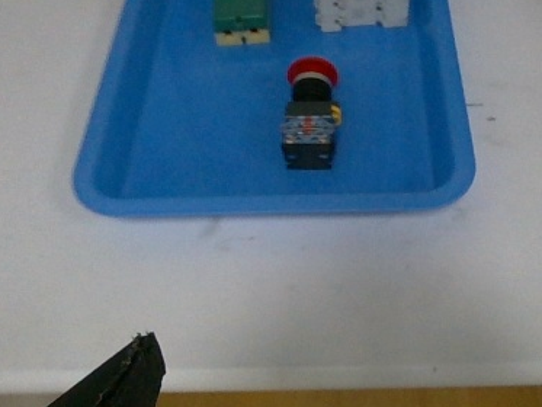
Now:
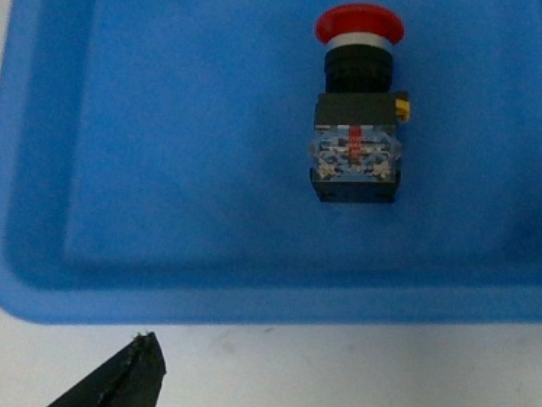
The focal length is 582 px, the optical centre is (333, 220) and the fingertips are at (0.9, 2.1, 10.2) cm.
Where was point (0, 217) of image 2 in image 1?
[92, 159]
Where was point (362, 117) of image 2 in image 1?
[312, 111]
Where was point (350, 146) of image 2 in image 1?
[305, 126]
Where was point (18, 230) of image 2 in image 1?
[101, 169]
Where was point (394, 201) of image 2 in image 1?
[332, 166]
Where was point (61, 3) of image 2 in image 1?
[136, 59]
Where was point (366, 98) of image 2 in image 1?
[315, 103]
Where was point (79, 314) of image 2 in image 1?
[136, 210]
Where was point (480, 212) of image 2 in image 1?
[384, 173]
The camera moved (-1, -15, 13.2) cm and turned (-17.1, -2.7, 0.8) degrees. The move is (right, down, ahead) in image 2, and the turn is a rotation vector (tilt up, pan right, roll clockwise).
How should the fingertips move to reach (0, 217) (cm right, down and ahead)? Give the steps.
Same point in image 1: (92, 159)
Lens distortion: small
With the camera's turn undone = (92, 159) rotated by (17.1, 2.7, -0.8) degrees = (104, -21)
Parallax in y = -21 − 217 = -238 px
Pixels from centre = -21 − 220 = -241 px
Depth = (focal length × move down − pixels from centre × move ahead) ÷ parallax = (582 × (-15) − (-241) × 13.2) ÷ (-238) = (-8730 − (-3181.2)) ÷ (-238) = -5548.8 ÷ (-238) = 23.3 cm
Right of the camera ≈ -13.5 cm
Down from the camera ≈ -0.1 cm
Offset = (right, down, depth) − fingertips = (-13.5, -0.1, 23.3) − (0.9, 2.1, 10.2) = (-14.4, -2.2, 13.1) cm
Is that point where the fingertips would close? no
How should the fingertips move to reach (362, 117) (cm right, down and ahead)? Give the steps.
Same point in image 1: (312, 111)
Lens distortion: small
With the camera's turn undone = (312, 111) rotated by (17.1, 2.7, -0.8) degrees = (336, -85)
Parallax in y = -85 − 117 = -202 px
Pixels from centre = -85 − 220 = -305 px
Depth = (focal length × move down − pixels from centre × move ahead) ÷ parallax = (582 × (-15) − (-305) × 13.2) ÷ (-202) = (-8730 − (-4026)) ÷ (-202) = -4704 ÷ (-202) = 23.3 cm
Right of the camera = (x − centre x) × depth ÷ focal length = (362 − 333) × 23.3 ÷ 582 = 1.2 cm
Down from the camera = (y − centre y) × depth ÷ focal length = (117 − 220) × 23.3 ÷ 582 = -4.1 cm
Offset = (right, down, depth) − fingertips = (1.2, -4.1, 23.3) − (0.9, 2.1, 10.2) = (0.3, -6.2, 13.1) cm
Is that point where the fingertips would close? no
